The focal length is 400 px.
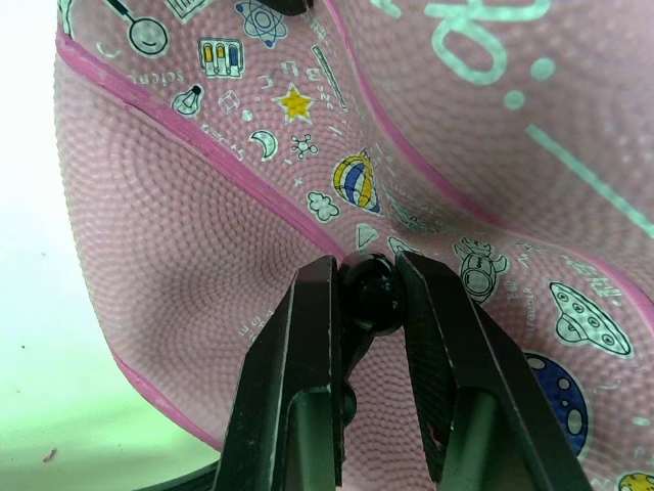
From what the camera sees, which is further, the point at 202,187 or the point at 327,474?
the point at 202,187

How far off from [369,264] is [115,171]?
57mm

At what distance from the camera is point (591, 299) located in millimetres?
80

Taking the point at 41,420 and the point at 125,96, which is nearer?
the point at 125,96

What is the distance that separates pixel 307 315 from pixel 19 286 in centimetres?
12.3

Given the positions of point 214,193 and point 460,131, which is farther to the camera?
point 214,193

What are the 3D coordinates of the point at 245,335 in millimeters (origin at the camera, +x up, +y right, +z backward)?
(-24, -21, -101)

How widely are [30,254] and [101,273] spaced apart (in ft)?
0.260

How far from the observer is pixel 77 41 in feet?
0.226

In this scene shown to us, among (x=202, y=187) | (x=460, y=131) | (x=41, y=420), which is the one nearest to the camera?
(x=460, y=131)

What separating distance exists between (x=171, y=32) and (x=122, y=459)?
0.455ft

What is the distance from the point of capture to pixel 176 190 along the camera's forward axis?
8.3 cm

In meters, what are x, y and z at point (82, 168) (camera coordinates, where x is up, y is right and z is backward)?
(0.014, -0.048, -0.078)

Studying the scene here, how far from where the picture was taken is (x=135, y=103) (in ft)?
0.246

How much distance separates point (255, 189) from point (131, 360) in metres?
0.049

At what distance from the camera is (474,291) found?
0.096m

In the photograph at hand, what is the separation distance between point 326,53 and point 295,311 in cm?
5.3

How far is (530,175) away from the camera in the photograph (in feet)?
0.199

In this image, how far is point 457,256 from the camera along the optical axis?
98 millimetres

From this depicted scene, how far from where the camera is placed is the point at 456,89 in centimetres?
5.8

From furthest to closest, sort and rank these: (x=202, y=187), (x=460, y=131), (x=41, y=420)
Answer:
1. (x=41, y=420)
2. (x=202, y=187)
3. (x=460, y=131)

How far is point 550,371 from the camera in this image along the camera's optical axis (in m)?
0.084

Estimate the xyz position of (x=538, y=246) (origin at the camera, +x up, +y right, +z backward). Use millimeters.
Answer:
(-1, 44, -82)
